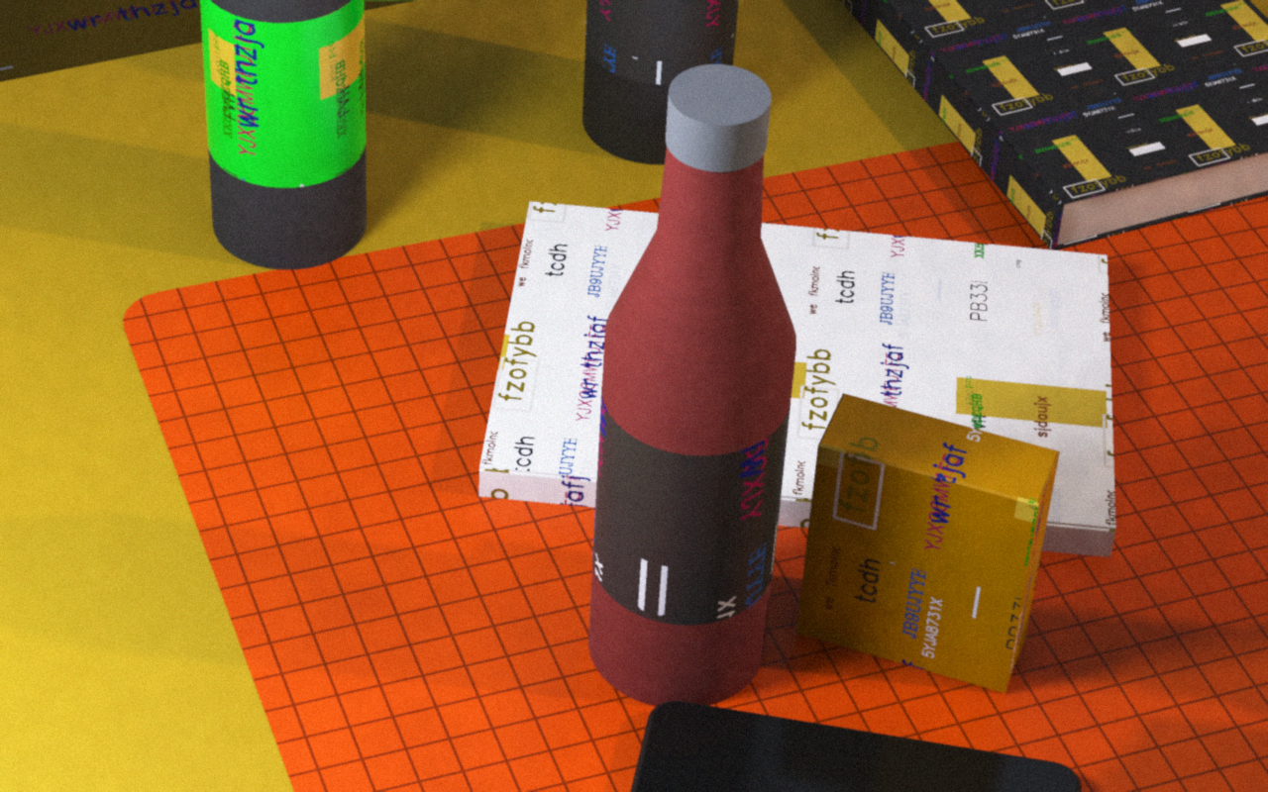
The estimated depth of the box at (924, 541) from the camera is one hundred four centimetres.
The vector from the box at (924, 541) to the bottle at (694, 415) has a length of eleven centimetres.
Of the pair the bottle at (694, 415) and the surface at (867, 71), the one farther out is the surface at (867, 71).
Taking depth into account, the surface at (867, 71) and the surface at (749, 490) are thirty-eight centimetres apart.
